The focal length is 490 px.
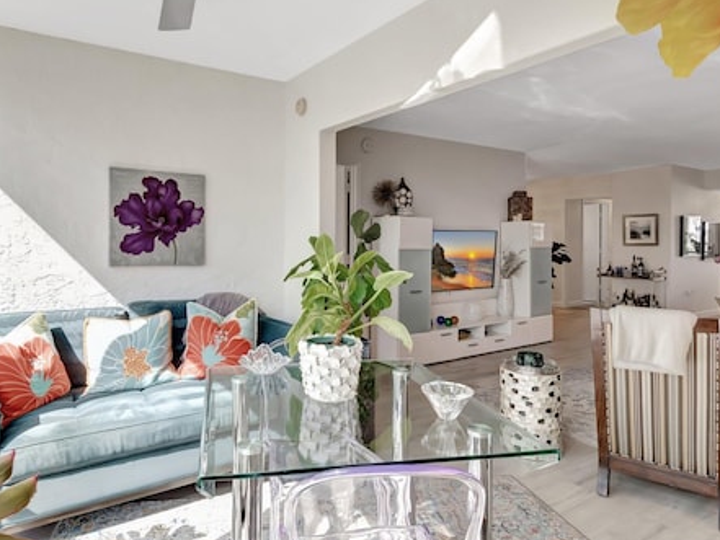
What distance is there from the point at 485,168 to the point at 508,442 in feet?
16.8

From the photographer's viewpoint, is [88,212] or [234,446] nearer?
[234,446]

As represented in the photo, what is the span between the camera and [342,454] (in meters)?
1.36

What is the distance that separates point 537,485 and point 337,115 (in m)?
2.53

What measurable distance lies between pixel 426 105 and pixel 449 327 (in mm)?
2370

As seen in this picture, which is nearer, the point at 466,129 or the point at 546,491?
the point at 546,491

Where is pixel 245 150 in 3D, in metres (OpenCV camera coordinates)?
(-0.90, -0.93, 3.70)

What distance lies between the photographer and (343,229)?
4685 mm

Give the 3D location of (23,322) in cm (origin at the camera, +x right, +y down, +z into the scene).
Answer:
(-192, 30, 258)

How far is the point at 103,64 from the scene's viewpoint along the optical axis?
304 cm

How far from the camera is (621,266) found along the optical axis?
28.1 ft

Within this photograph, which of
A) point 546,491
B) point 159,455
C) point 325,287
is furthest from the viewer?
point 546,491

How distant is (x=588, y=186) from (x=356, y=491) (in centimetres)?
794

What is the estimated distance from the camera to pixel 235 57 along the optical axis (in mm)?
3325

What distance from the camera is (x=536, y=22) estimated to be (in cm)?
218

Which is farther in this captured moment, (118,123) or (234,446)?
(118,123)

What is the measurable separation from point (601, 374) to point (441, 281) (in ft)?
9.71

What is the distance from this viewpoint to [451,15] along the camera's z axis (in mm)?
2543

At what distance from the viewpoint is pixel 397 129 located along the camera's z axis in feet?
16.9

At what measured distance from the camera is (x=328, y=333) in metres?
1.73

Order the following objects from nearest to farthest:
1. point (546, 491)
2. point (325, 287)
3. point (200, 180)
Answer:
1. point (325, 287)
2. point (546, 491)
3. point (200, 180)

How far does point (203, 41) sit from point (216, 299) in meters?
1.73

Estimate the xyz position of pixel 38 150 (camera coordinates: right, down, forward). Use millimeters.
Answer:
(-2022, -750, 2823)
